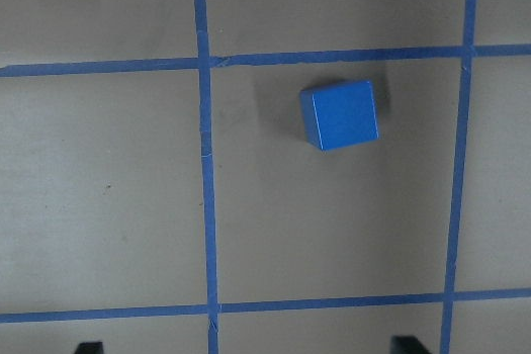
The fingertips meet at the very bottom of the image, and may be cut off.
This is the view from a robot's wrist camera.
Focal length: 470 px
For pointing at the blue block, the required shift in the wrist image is up.
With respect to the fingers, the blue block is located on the right.
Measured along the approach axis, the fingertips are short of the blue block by 23 cm.
